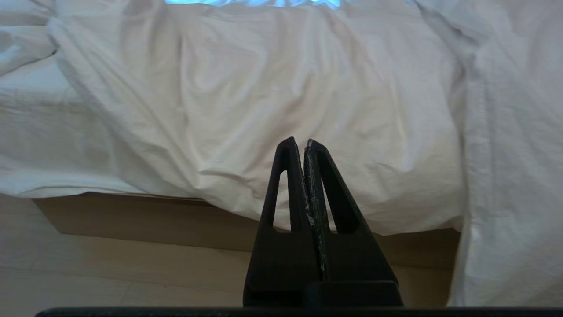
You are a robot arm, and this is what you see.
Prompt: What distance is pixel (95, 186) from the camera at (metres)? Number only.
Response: 0.641

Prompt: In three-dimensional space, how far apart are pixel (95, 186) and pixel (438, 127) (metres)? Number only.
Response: 0.696

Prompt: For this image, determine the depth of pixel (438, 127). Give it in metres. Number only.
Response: 0.404

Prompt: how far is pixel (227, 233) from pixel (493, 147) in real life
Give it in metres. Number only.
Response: 0.657

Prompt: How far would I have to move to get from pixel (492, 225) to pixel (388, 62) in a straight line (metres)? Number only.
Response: 0.287

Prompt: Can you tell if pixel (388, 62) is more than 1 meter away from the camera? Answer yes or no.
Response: No.

